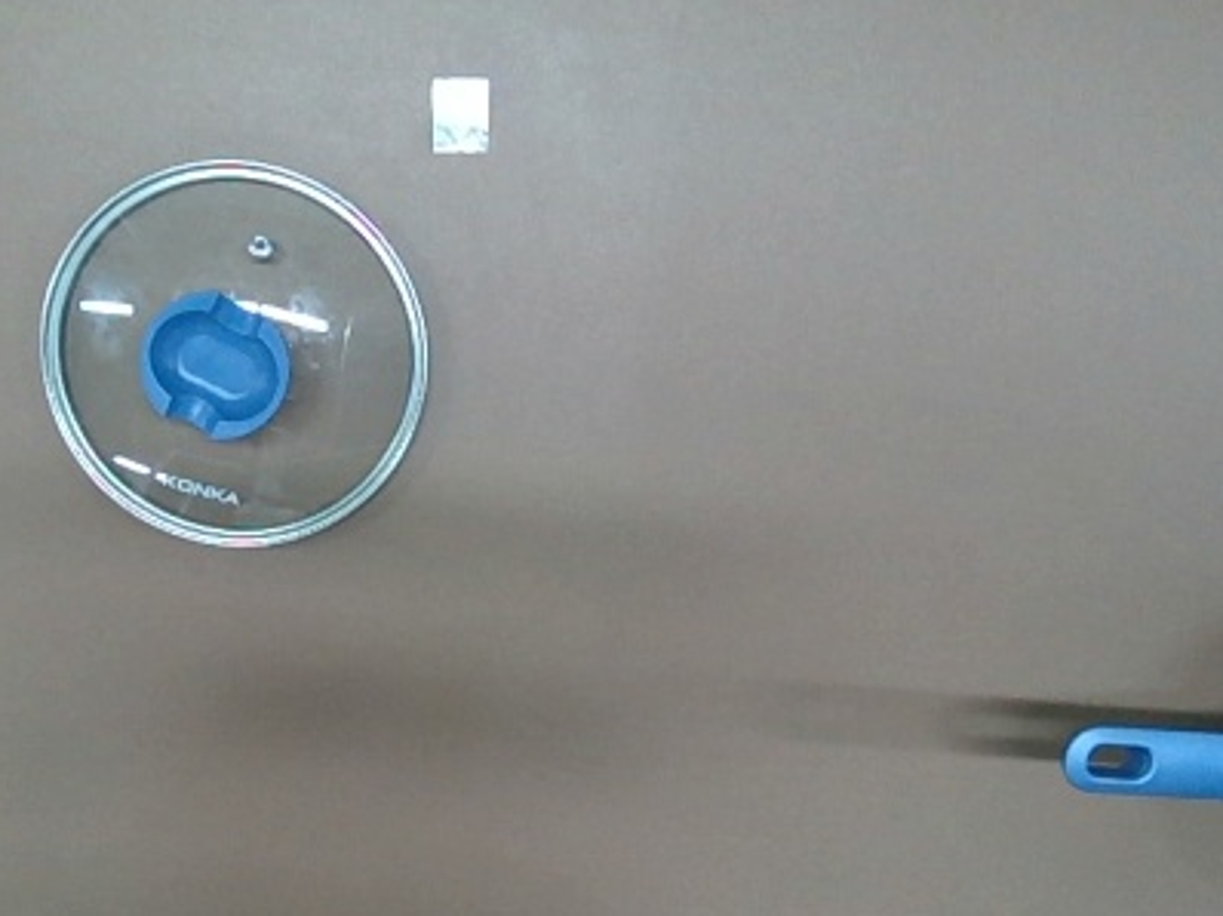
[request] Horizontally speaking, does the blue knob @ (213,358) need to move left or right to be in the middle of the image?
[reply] right
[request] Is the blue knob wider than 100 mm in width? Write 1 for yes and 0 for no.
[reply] 0
